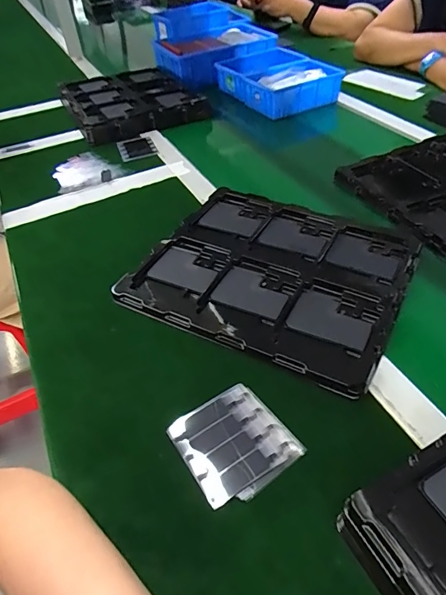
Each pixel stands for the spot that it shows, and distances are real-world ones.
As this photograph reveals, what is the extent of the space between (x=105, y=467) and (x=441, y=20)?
137.7 centimetres

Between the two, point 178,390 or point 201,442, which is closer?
point 201,442

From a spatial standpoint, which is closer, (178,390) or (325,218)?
(178,390)

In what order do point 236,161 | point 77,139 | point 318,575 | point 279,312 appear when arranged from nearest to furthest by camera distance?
point 318,575
point 279,312
point 77,139
point 236,161

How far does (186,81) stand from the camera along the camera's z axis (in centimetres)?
109.7

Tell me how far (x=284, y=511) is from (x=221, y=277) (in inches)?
11.30

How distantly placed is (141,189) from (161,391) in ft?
1.376

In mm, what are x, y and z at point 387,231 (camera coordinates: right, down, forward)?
(237, -95, 595)

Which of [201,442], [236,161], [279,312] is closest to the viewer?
[201,442]

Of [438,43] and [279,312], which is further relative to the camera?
[438,43]

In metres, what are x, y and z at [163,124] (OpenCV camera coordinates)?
(-0.130, -0.376, 0.899)

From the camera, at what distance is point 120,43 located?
2.120 meters

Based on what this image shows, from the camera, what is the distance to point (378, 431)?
38.7 centimetres

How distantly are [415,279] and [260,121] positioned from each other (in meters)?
0.584

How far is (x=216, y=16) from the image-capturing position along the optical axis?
1.208m

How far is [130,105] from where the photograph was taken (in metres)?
0.911

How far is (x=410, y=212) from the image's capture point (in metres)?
0.609

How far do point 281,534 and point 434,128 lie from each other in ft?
2.832

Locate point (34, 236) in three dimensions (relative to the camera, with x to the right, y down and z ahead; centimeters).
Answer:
(-30.1, -9.8, 65.9)

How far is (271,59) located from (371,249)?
801 mm

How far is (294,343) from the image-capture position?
0.457 m

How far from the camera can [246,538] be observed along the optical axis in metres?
0.324

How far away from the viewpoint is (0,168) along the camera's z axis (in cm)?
80.5
